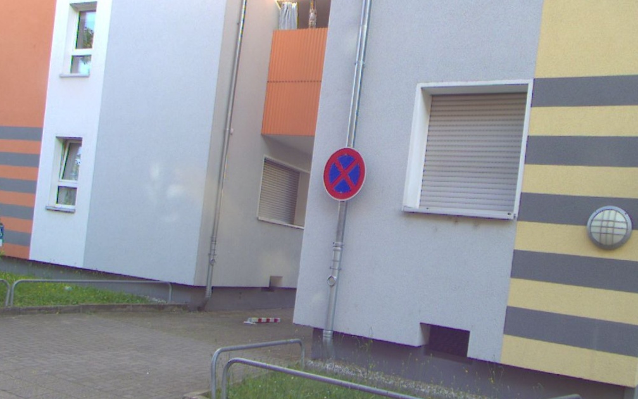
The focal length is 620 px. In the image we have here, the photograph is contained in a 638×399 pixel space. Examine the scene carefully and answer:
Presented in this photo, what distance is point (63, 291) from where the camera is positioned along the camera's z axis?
11.1 metres

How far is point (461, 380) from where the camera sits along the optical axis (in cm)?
644

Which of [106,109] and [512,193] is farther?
[106,109]

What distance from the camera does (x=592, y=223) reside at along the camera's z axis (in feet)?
19.0

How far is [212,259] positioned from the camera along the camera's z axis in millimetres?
12143

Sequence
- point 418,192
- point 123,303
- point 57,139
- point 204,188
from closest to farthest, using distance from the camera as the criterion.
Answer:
point 418,192 < point 123,303 < point 204,188 < point 57,139

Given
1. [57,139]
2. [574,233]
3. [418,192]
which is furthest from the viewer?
[57,139]

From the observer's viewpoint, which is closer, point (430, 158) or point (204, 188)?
point (430, 158)

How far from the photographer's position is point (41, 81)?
1449cm

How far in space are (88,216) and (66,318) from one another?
4.08 metres

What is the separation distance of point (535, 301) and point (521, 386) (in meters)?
0.87

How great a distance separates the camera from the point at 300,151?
48.9 ft

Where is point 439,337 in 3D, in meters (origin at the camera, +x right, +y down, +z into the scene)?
(1.35, 1.47, 6.81)

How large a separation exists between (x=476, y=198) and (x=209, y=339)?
4509 millimetres

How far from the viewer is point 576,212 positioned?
5.94 metres

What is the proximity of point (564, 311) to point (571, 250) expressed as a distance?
575mm

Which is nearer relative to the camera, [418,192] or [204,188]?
[418,192]

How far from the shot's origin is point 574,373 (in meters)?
5.72

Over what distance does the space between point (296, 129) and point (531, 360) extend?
26.9ft

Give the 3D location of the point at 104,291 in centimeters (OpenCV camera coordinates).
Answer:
(-395, 164, 1160)

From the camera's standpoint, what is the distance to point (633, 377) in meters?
5.43

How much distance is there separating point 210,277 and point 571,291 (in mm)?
7713

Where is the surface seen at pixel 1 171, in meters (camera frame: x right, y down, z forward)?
(-7.21, -0.58, 14.78)
